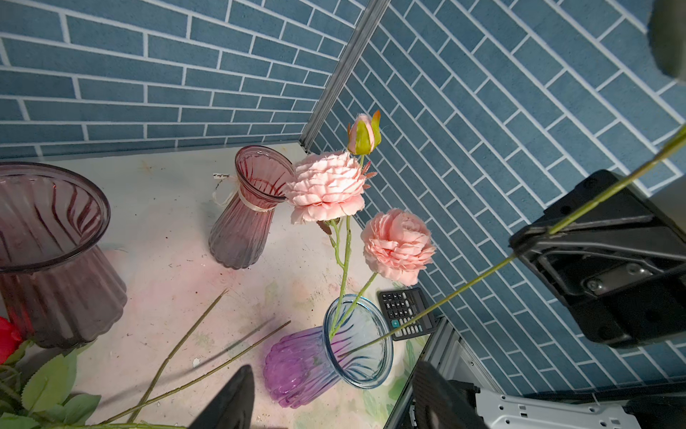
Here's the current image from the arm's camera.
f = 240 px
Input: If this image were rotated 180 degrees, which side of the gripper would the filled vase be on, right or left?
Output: right
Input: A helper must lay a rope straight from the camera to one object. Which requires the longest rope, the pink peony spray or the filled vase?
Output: the filled vase
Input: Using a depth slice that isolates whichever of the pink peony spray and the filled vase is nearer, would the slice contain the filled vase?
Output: no
